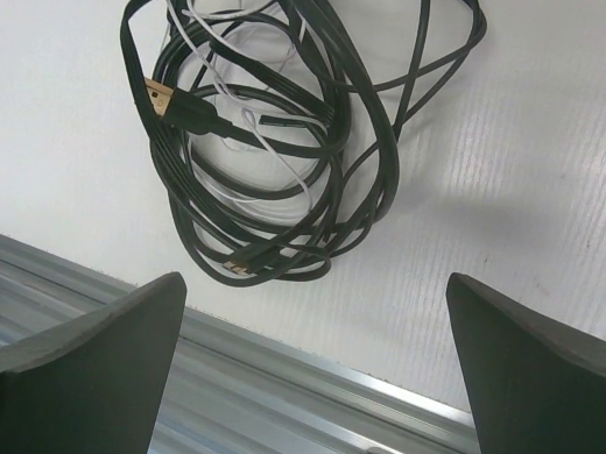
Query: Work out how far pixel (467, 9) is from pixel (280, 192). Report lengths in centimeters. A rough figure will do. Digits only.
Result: 14
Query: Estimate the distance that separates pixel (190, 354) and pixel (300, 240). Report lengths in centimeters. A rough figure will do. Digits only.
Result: 13
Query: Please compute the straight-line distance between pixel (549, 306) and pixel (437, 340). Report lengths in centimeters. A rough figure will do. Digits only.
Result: 6
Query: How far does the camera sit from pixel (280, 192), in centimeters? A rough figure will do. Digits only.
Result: 28
